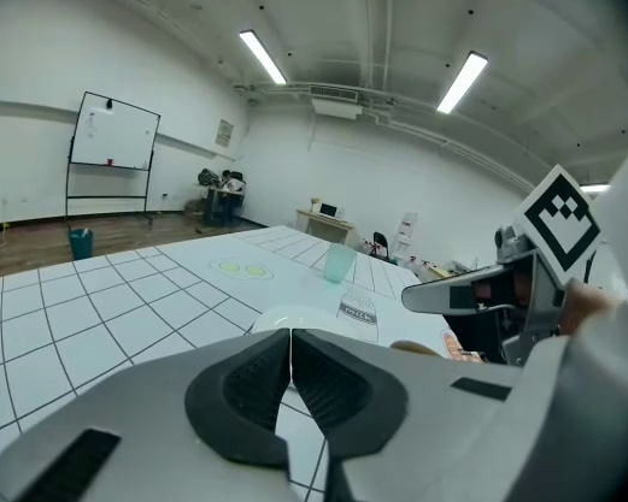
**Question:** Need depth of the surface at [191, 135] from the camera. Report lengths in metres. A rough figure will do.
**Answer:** around 2.51 metres

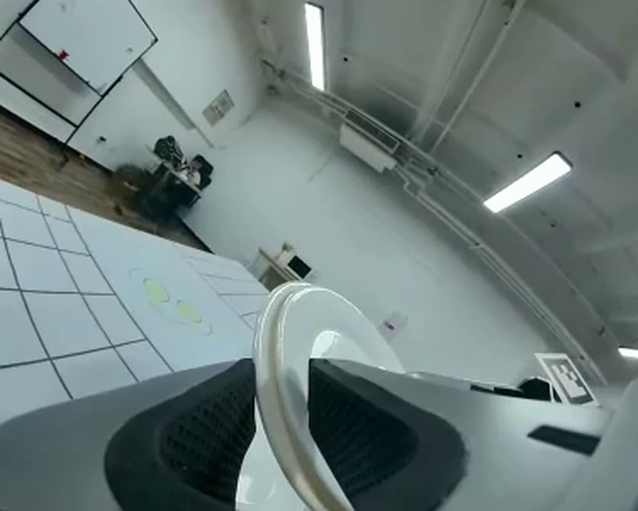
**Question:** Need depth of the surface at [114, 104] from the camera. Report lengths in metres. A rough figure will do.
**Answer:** around 2.17 metres

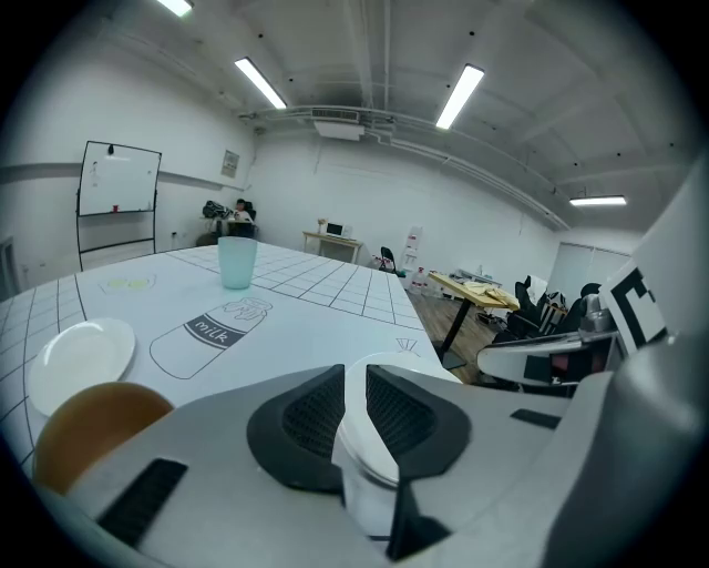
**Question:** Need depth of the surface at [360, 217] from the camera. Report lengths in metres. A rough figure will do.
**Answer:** around 3.38 metres

